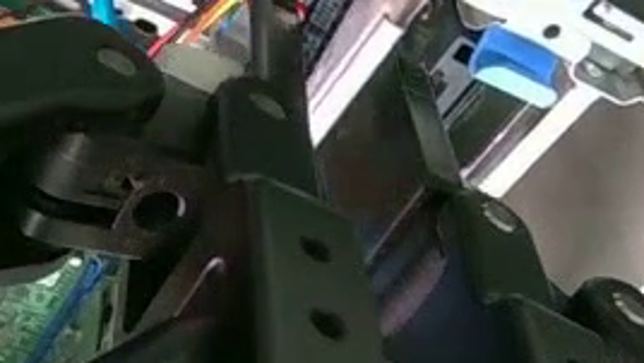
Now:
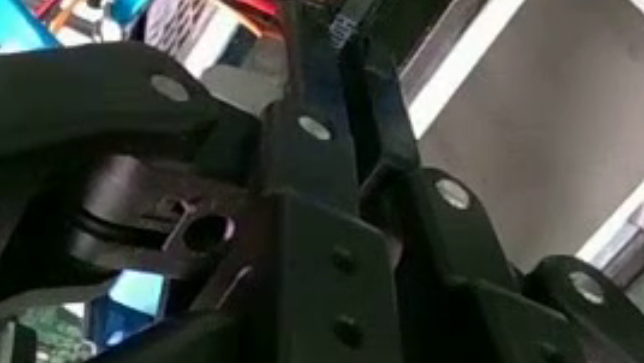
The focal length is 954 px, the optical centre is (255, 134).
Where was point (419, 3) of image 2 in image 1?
[488, 114]
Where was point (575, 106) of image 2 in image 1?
[632, 145]
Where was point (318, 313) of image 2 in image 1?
on the gripper
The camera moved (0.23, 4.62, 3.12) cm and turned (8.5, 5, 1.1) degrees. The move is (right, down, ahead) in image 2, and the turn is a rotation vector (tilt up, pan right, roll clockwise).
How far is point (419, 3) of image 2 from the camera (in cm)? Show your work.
Same point in image 1: (488, 114)
Lens distortion: small
Corrected for the turn = (488, 114) rotated by (-8.5, -5, -1.1) degrees = (404, 252)
Disparity in y = 252 - 3 = 249 px
Pixels from centre = 252 - 134 = 118 px
Depth = (focal length * move down - pixels from centre * move ahead) / disparity = (954 * 4.62 - 118 * 3.12) / 249 = (4407.48 - 368.16) / 249 = 4039.32 / 249 = 16.2 cm
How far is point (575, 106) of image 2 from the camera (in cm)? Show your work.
Same point in image 1: (632, 145)
Lens distortion: small
Corrected for the turn = (632, 145) rotated by (-8.5, -5, -1.1) degrees = (544, 279)
Disparity in y = 279 - 106 = 173 px
Pixels from centre = 279 - 134 = 145 px
Depth = (focal length * move down - pixels from centre * move ahead) / disparity = (954 * 4.62 - 145 * 3.12) / 173 = (4407.48 - 452.4) / 173 = 3955.08 / 173 = 22.9 cm
